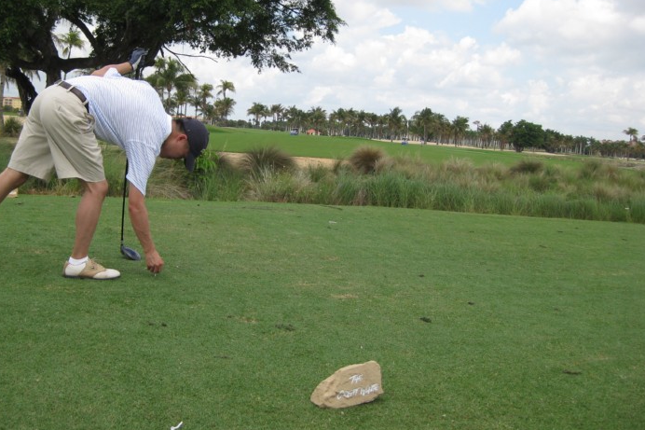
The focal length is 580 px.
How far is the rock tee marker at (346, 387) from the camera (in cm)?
236.1
